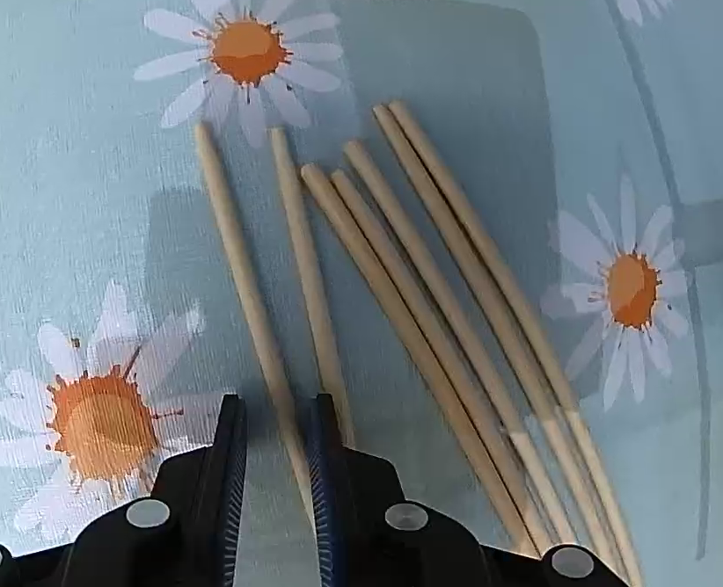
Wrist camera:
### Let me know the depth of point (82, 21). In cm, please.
12.1 centimeters

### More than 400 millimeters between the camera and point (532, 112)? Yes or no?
no

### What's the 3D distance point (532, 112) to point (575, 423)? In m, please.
0.091 meters

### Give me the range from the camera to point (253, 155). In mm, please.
130 millimeters

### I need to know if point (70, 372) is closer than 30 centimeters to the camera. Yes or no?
yes

